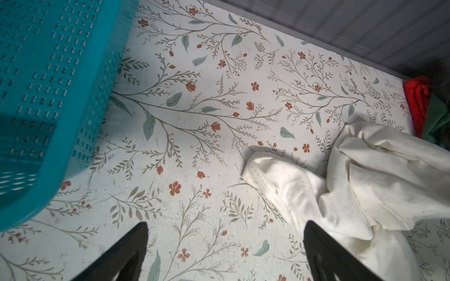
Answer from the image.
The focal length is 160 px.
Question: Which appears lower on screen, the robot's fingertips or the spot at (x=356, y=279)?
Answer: The spot at (x=356, y=279).

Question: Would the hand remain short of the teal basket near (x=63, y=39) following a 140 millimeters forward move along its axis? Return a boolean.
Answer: True

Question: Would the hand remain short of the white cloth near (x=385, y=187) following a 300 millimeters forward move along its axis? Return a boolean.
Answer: False

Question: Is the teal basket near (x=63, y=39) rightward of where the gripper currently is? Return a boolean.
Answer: False

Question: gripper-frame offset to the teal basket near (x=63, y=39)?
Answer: 221 millimeters left / 107 millimeters up / 195 millimeters forward.

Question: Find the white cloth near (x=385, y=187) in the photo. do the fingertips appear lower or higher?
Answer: Lower.

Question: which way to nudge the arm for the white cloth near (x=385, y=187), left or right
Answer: Right.

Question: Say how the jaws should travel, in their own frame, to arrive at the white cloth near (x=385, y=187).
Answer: 257 millimeters right / 87 millimeters down / 128 millimeters forward.

